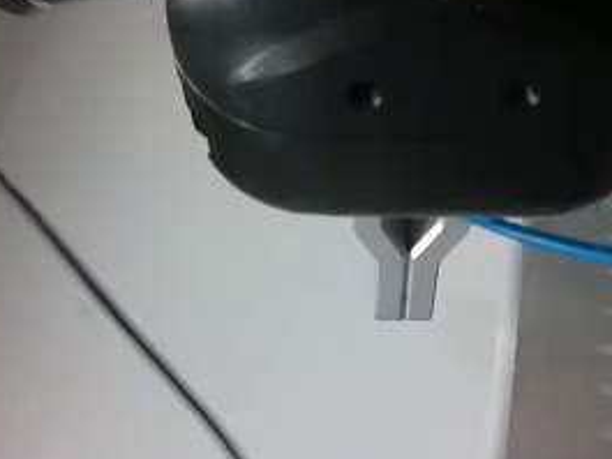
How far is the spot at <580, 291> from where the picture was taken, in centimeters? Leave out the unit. 34
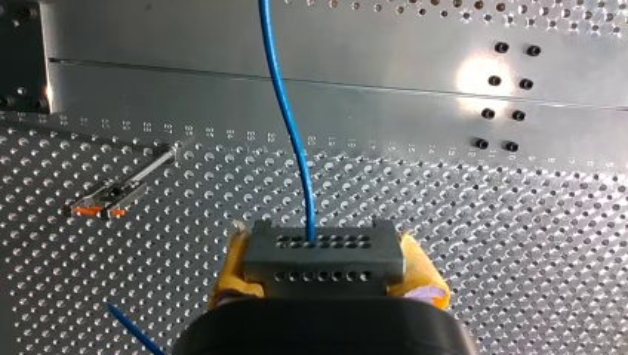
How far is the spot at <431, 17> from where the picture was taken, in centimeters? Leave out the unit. 40
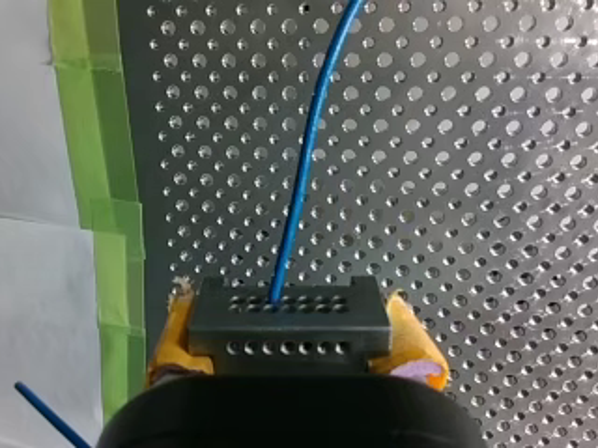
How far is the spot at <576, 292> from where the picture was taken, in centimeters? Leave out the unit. 38
